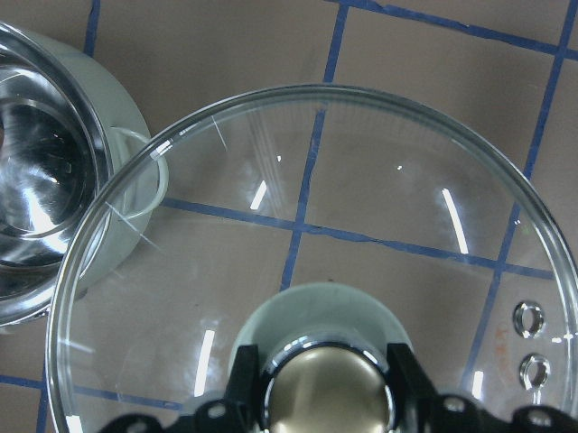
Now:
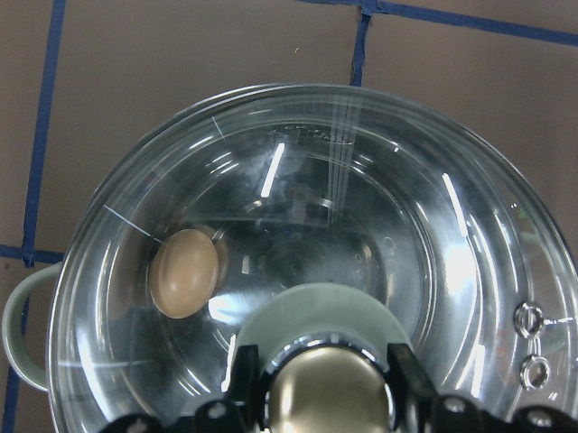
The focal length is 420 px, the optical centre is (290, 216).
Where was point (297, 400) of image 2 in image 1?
moved
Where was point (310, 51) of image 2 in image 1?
out of view
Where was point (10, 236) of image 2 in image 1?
out of view
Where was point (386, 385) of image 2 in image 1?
moved
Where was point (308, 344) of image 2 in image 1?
moved
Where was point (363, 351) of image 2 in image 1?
moved
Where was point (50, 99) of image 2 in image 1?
out of view
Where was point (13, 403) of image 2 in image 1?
out of view
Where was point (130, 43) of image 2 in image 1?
out of view
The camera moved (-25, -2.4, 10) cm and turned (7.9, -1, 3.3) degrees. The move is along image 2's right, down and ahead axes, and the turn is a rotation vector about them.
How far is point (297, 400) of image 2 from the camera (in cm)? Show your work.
Same point in image 1: it moved, so can't triangulate
Depth by eye ~ 13.6 cm
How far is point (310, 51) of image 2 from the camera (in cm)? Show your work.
Same point in image 1: out of view, so can't triangulate
Depth by eye ~ 34.0 cm
